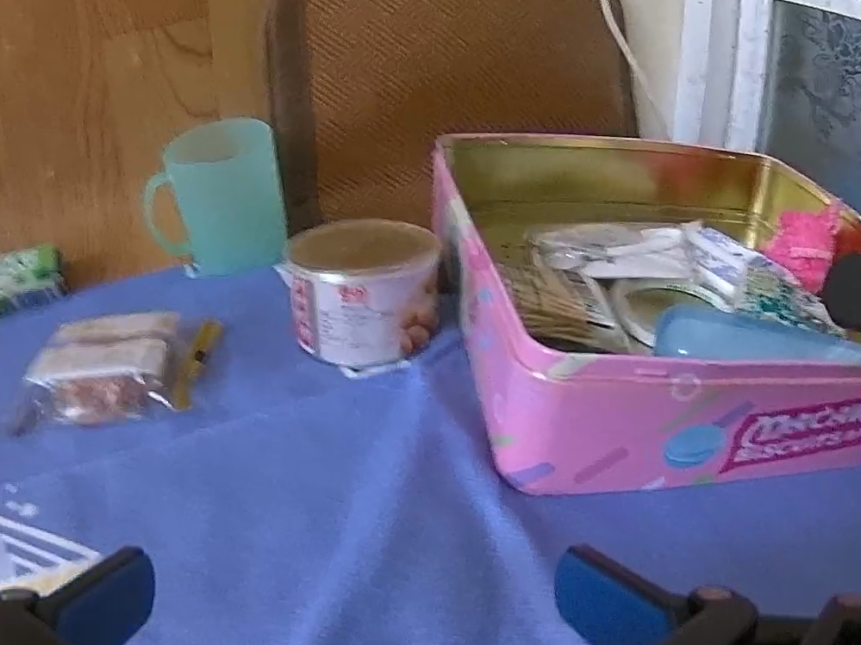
Query: Does dragging the mint plastic mug leftward take it away from the middle of the image?
Result: yes
Query: Which direction, right or left, would the paper-lidded cup need to go to end up on the other side of the mint plastic mug as seen by the camera?
Result: left
Query: With y measured upward from the image's bottom edge, is the y of the mint plastic mug less than the y of the paper-lidded cup?
Result: no
